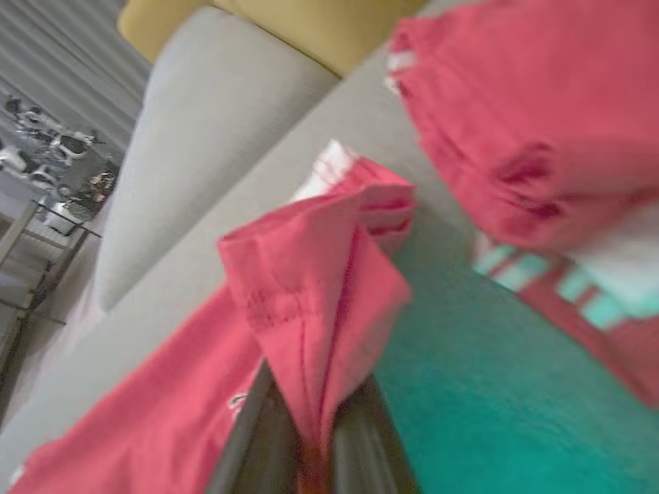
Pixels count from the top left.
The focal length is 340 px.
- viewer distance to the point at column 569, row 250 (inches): 3.7
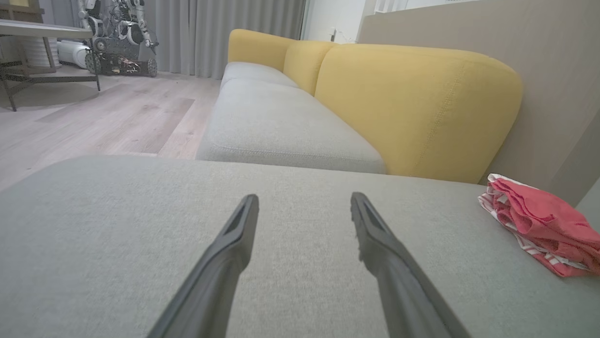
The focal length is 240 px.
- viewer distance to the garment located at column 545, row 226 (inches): 12.2
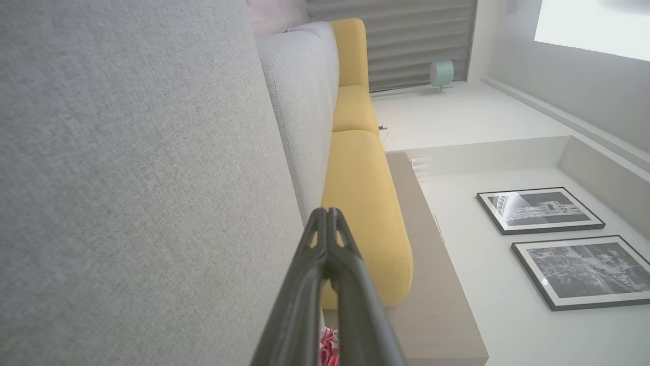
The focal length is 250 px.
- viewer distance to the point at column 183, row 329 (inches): 6.9
